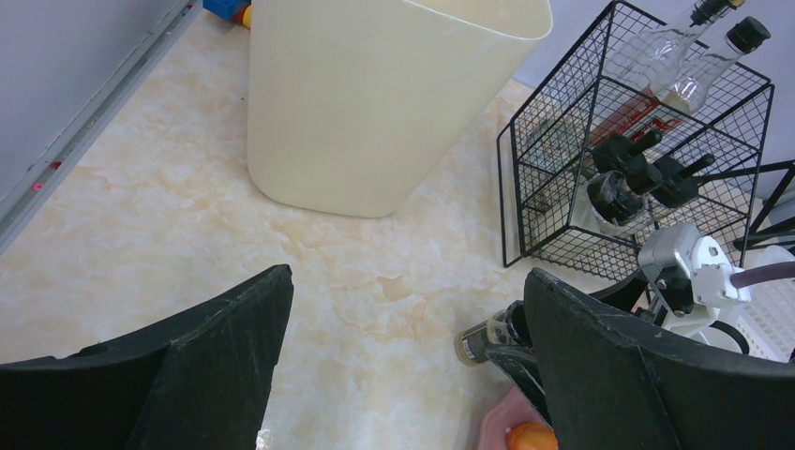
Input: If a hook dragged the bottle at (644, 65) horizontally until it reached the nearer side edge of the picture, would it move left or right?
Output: right
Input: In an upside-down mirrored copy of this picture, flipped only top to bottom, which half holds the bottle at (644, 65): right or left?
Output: right
